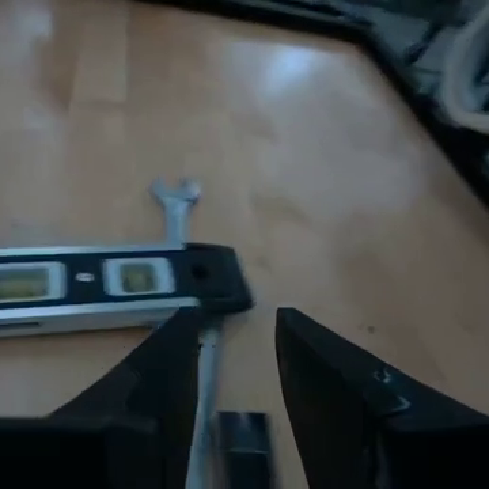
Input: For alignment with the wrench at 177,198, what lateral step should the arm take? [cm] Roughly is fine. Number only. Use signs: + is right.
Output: -2
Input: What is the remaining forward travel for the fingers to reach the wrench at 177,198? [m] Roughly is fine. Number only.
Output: 0.18
